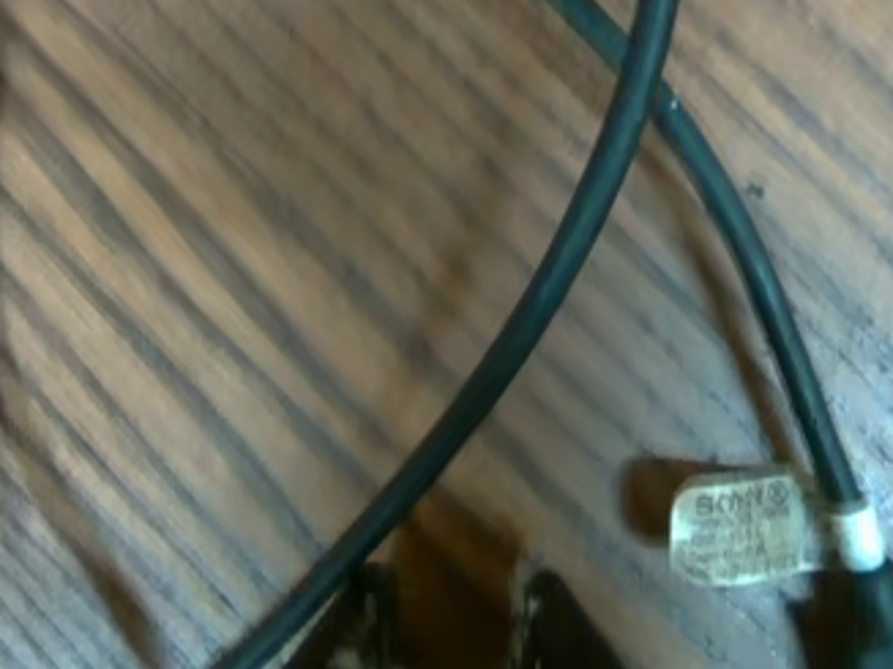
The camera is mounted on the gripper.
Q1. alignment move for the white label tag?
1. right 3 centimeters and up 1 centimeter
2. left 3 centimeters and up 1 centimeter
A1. 1

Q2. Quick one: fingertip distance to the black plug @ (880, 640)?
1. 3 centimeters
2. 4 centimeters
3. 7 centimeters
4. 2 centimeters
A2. 2

